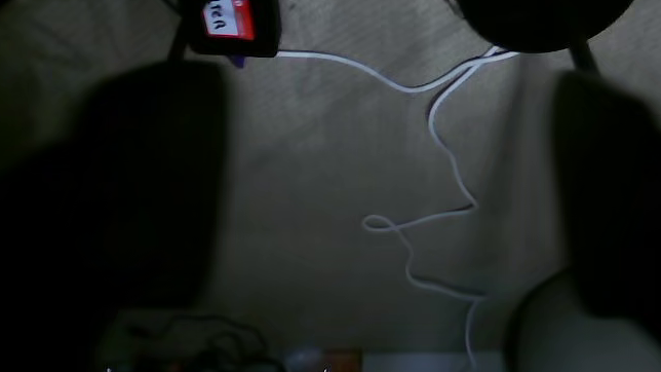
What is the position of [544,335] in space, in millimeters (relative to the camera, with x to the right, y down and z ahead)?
(459, 319, 1180)

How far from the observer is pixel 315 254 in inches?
46.21

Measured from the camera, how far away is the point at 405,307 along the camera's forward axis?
1.355 m

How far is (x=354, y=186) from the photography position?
98.3 centimetres

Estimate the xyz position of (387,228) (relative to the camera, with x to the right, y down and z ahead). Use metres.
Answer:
(0.113, 0.081, 1.086)

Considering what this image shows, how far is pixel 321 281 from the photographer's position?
1263 mm

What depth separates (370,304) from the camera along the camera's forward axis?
1.350m

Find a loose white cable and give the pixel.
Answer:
(459, 178)

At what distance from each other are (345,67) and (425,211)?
373mm

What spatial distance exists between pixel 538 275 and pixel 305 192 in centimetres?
57.5

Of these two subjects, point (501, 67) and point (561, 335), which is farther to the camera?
point (561, 335)

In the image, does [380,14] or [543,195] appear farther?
[543,195]

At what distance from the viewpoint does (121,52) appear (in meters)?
0.775

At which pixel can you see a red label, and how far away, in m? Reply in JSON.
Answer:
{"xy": [224, 6], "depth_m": 0.596}

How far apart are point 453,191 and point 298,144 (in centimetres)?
29.1

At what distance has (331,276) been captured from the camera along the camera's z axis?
48.99 inches

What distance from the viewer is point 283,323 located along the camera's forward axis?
1.437 m

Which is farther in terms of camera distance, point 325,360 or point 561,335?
point 325,360

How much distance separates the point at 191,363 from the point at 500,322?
876 mm
